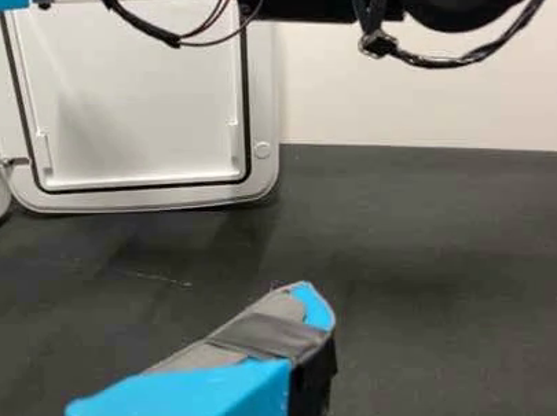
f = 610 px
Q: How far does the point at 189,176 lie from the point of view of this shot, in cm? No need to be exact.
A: 60 centimetres
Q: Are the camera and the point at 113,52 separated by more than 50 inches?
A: no
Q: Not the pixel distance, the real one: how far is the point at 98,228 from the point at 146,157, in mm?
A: 84 millimetres
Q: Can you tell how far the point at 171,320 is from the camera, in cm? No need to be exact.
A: 43 centimetres
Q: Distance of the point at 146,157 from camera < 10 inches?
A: no
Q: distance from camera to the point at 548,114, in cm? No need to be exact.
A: 74 centimetres
